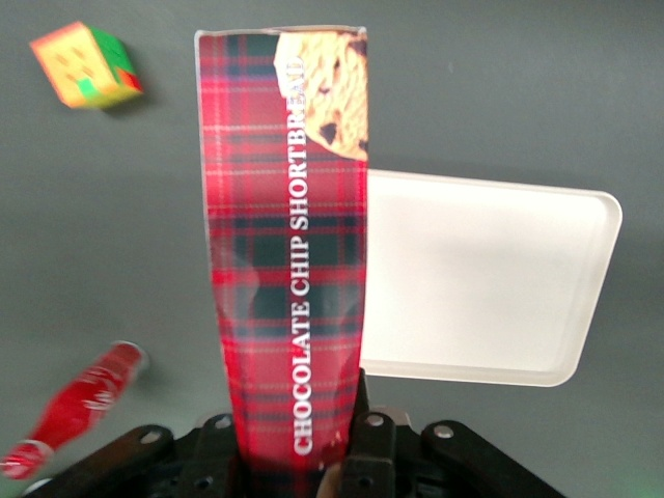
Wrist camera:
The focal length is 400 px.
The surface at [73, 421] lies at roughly 39 centimeters from the camera.
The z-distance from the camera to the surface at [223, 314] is 11 centimeters.
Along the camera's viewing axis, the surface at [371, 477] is 9 centimeters out.
